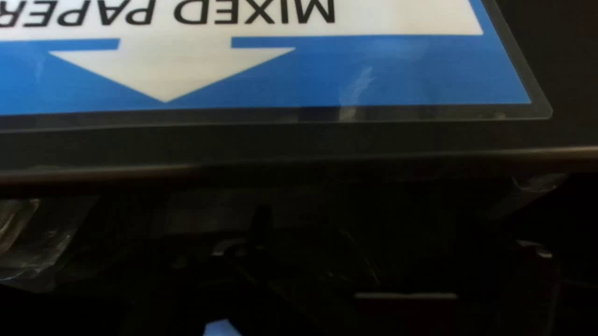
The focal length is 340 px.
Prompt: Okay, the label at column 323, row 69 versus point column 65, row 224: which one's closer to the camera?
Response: The label at column 323, row 69.

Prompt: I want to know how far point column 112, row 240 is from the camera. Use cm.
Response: Approximately 35.2 cm.

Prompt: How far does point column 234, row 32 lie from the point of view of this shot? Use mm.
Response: Approximately 153 mm.

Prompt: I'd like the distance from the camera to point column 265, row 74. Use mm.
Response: Approximately 143 mm.

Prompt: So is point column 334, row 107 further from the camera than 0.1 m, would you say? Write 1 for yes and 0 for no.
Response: 1

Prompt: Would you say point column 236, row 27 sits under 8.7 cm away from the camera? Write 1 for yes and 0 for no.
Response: 0

